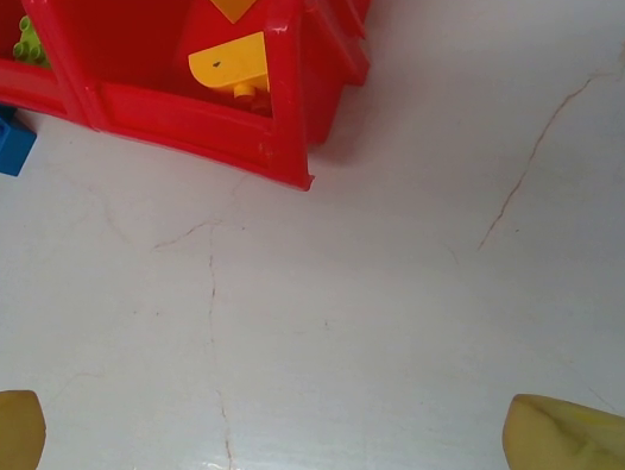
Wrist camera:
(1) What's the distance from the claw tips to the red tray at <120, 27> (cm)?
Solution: Around 19.6 centimetres
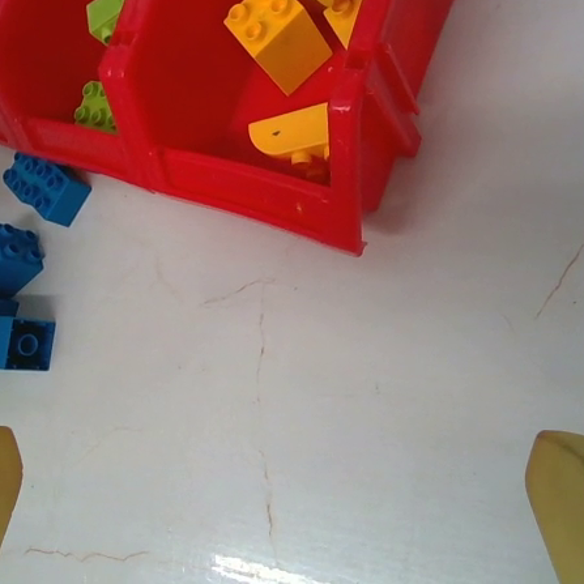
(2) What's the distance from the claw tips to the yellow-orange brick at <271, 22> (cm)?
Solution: Around 20.7 centimetres
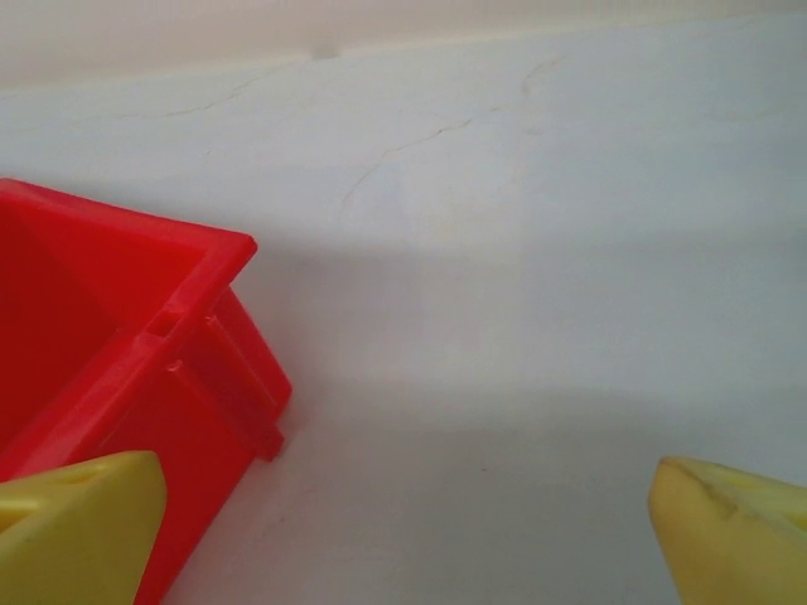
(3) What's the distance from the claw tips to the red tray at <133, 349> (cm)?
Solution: Around 7.4 centimetres
